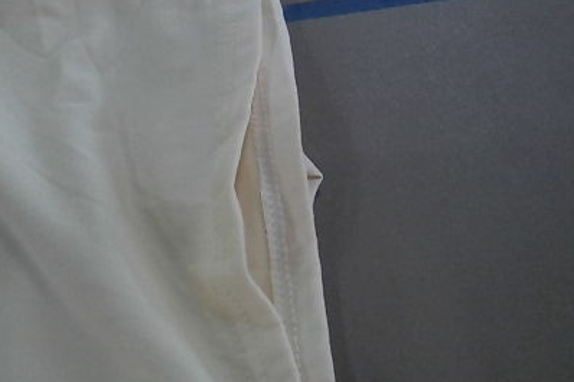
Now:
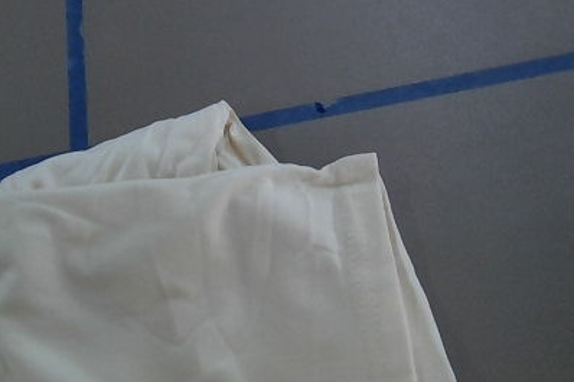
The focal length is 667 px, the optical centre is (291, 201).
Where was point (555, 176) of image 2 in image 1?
[516, 99]
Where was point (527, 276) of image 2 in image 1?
[474, 204]
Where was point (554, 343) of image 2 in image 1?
[497, 277]
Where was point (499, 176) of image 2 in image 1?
[454, 96]
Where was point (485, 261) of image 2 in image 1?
[429, 186]
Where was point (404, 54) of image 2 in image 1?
out of view
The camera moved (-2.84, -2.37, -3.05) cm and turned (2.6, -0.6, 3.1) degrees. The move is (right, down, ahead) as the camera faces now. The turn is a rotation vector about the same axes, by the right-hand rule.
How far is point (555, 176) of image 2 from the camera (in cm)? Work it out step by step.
Match in image 1: (516, 99)
Lens distortion: small
Corrected for the turn = (516, 99) rotated by (-2.6, 0.6, -3.1) degrees = (517, 117)
Parallax in y = 117 - 176 = -59 px
Pixels from centre = 117 - 201 = -84 px
Depth = (focal length × move down - pixels from centre × move ahead) / parallax = (667 × (-2.37) - (-84) × (-3.05)) / (-59) = (-1580.79 - 256.2) / (-59) = -1836.99 / (-59) = 31.1 cm
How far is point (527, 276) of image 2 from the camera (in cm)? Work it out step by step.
Match in image 1: (474, 204)
Lens distortion: small
Corrected for the turn = (474, 204) rotated by (-2.6, 0.6, -3.1) degrees = (482, 224)
Parallax in y = 224 - 276 = -52 px
Pixels from centre = 224 - 201 = 23 px
Depth = (focal length × move down - pixels from centre × move ahead) / parallax = (667 × (-2.37) - 23 × (-3.05)) / (-52) = (-1580.79 - (-70.15)) / (-52) = -1510.64 / (-52) = 29.1 cm
